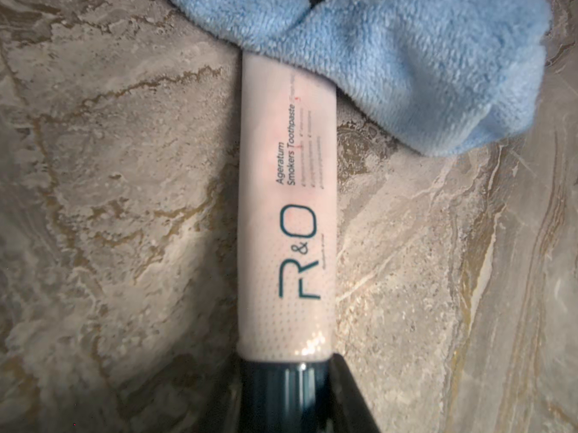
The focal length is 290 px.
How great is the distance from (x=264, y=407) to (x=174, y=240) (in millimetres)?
64

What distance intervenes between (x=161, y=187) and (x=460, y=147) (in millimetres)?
145

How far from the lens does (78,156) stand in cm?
10.7

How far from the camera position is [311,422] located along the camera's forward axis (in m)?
0.076

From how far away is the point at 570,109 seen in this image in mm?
223

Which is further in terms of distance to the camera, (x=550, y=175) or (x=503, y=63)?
(x=550, y=175)

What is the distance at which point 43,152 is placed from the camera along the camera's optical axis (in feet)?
0.341

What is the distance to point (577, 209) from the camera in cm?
19.5

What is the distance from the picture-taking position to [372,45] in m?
0.118

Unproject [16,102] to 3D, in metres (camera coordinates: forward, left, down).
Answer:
(0.105, 0.099, -0.039)

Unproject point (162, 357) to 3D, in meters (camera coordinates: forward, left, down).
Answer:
(0.101, 0.044, 0.046)

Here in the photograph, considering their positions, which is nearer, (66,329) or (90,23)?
(66,329)

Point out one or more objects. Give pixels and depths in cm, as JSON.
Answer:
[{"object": "tube", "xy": [286, 215], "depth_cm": 9.5}, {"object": "cloth", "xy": [409, 55], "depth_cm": 11.7}]

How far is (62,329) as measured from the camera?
9.4 cm

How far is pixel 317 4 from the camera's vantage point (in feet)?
0.435

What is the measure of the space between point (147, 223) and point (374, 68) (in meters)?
0.110

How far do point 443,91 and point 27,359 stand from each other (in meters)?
0.172

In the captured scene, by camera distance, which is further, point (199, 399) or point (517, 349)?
point (517, 349)
